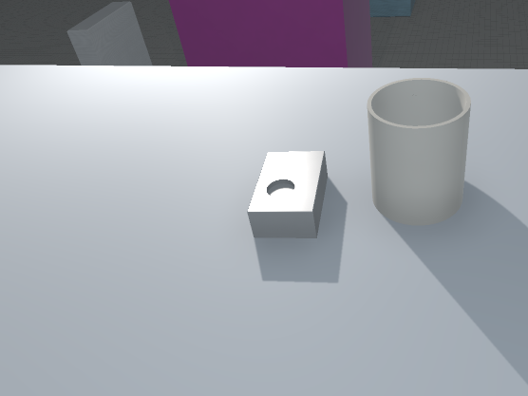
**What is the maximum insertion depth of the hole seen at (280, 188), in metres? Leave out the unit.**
0.005

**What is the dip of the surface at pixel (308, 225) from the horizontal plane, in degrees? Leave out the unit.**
90

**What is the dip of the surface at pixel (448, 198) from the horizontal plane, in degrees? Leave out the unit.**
90

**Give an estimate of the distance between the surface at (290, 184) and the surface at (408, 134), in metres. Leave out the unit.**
0.116

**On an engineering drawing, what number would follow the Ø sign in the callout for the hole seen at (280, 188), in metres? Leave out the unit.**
0.023

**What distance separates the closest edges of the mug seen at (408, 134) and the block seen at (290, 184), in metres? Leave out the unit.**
0.041

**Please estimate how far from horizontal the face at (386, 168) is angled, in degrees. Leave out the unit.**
90

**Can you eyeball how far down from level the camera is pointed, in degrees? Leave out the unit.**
38

